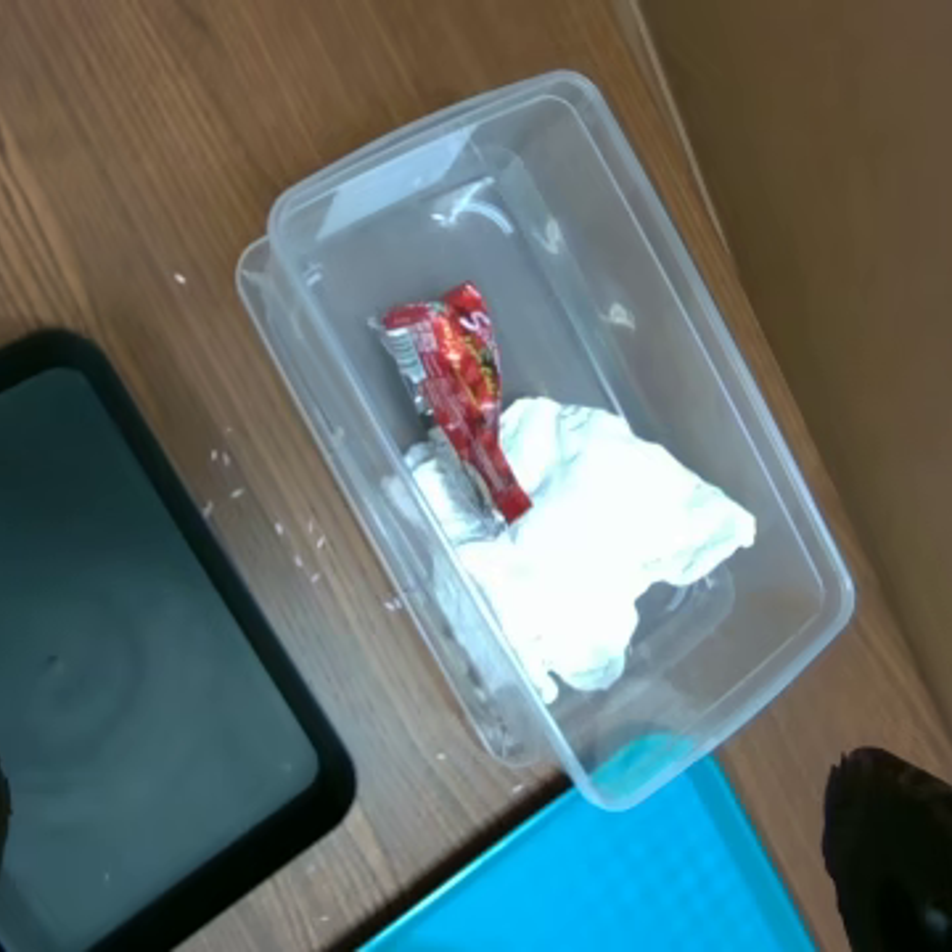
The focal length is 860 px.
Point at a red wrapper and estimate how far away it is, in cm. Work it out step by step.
Location: (437, 331)
Edges: (424, 302), (527, 508)
Span in pixels = √((527 − 424)² + (508 − 302)²) = 230 px
Real span ≈ 12.5 cm
Distance from the camera = focal length × real span / span in pixels = 860 × 12.5 / 230 = 46.7 cm
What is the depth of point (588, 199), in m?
0.456
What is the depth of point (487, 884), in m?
0.473
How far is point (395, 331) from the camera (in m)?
0.467
